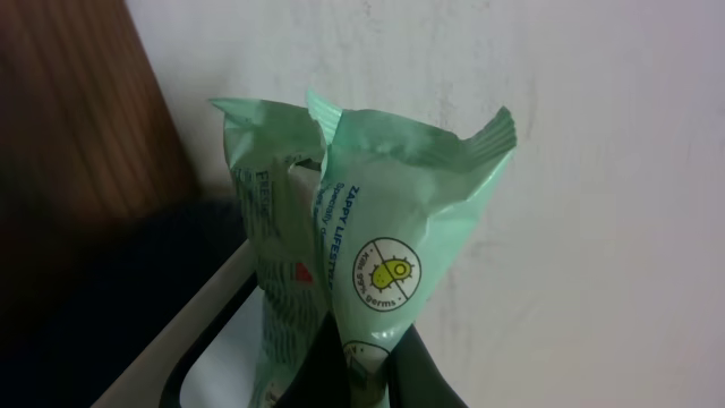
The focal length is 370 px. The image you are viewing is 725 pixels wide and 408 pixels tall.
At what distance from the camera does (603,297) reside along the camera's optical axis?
22.5 centimetres

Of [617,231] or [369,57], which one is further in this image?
[617,231]

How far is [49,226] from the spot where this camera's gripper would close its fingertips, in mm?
123

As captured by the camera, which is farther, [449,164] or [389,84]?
[389,84]

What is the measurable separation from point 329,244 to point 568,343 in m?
0.249

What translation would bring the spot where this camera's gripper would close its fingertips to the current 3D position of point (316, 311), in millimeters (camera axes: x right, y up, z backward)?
(-11, 7, 0)

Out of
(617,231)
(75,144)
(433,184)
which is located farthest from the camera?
(617,231)

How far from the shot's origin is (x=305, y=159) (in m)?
0.082

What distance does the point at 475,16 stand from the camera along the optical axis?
15.4cm

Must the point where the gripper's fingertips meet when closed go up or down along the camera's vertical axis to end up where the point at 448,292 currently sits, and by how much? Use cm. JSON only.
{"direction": "down", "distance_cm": 2.4}

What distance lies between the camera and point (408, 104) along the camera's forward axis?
0.178 meters

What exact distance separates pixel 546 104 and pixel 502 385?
220 millimetres

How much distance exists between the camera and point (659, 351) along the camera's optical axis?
243mm

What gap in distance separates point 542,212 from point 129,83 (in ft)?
0.716

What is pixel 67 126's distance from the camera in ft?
0.465

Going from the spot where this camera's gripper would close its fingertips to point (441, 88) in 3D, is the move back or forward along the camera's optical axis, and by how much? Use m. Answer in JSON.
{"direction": "forward", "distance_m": 0.077}

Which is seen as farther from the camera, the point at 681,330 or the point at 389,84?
the point at 681,330

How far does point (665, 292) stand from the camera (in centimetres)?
21.7

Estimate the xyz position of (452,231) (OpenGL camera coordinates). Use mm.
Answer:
(18, -6, -70)

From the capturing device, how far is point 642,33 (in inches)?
5.90

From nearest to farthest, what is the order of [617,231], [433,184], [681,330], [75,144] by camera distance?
[433,184] → [75,144] → [617,231] → [681,330]

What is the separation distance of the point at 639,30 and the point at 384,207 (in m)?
0.154

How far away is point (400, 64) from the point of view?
0.168 meters

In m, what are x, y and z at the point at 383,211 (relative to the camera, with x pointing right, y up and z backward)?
(0.004, -0.002, -0.068)

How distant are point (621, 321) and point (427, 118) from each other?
0.186 m

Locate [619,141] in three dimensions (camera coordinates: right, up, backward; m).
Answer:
(0.124, 0.029, -0.174)

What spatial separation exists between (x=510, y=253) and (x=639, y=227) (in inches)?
2.65
